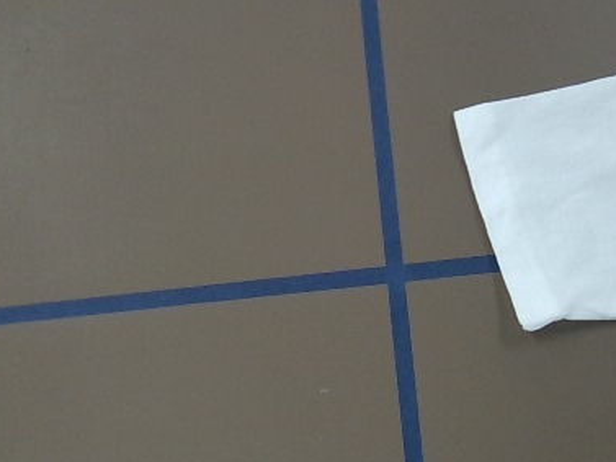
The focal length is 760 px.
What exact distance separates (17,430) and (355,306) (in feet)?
0.674

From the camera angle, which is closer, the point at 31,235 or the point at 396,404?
the point at 396,404

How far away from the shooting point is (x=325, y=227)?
0.433 m

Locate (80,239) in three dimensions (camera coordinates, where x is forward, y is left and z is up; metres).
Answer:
(0.453, 0.133, -0.005)

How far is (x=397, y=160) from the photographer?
433 millimetres

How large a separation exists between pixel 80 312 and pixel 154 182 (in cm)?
8.7

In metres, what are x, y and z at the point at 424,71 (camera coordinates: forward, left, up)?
(0.440, -0.067, 0.093)

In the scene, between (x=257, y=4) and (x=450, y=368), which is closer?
(x=450, y=368)

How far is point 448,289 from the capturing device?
417 millimetres

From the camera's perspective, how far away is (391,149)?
1.427 ft

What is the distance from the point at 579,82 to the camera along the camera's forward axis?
16.76 inches

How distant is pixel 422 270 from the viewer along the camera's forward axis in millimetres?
421

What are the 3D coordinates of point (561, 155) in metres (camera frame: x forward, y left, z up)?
(0.419, -0.141, 0.042)

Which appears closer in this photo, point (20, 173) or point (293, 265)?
point (293, 265)

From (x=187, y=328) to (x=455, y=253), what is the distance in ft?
0.516

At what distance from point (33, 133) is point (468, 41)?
0.866ft

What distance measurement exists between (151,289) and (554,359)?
0.229 meters

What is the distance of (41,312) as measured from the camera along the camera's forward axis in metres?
0.449

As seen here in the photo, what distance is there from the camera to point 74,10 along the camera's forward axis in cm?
47.7

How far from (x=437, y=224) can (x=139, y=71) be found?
200mm

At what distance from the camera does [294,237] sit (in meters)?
0.434
